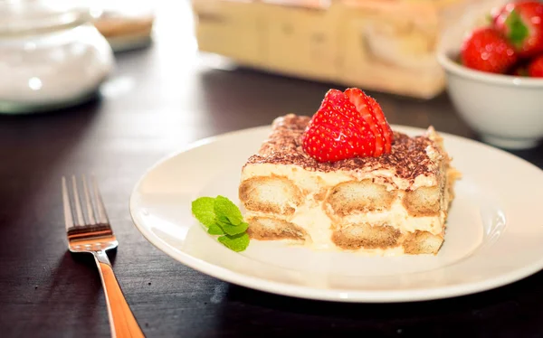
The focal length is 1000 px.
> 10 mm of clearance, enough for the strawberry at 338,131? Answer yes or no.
no
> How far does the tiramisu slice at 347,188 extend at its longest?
about 88 mm
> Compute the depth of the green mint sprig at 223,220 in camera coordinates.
about 402 mm
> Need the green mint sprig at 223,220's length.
about 28 mm
